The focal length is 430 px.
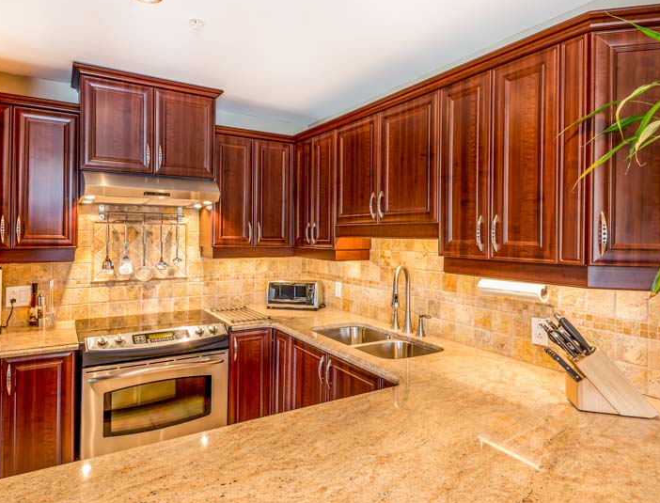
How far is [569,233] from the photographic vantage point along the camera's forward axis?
1613 millimetres

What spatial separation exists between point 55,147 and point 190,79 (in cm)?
93

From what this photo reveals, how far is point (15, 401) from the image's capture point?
86.3 inches

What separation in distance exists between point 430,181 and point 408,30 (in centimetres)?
73

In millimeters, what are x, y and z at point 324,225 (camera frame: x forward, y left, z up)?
(3080, 42, 189)

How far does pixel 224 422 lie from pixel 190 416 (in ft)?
0.77

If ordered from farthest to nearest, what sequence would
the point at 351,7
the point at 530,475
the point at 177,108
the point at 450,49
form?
the point at 177,108 > the point at 450,49 > the point at 351,7 > the point at 530,475

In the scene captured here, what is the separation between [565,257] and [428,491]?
100cm

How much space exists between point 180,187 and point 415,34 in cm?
164

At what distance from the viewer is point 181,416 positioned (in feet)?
8.74

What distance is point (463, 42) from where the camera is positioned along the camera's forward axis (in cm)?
221

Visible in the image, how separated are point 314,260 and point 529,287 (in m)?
2.17

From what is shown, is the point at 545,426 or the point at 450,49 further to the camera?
the point at 450,49

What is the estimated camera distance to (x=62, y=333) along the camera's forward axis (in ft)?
8.38

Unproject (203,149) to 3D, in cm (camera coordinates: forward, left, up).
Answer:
(288, 86, 69)

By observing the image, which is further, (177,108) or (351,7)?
(177,108)

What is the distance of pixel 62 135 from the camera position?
8.37 ft

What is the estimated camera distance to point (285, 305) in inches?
135

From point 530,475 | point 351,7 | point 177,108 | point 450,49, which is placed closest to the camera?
point 530,475

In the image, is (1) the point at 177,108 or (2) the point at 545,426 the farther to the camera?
(1) the point at 177,108

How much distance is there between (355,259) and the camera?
311 cm

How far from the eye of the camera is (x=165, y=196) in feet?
8.84

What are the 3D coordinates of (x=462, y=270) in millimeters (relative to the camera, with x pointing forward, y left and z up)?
(2054, -607, -85)
